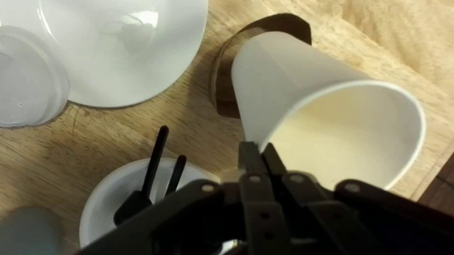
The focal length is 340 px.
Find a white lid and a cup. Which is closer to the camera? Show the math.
White lid: pixel (10, 72), depth ≈ 26.4 cm
Cup: pixel (340, 120), depth ≈ 22.3 cm
Depths: 22.3 < 26.4
Closer to the camera: cup
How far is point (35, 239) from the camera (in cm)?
27.4
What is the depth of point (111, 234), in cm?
9.7
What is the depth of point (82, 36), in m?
0.288
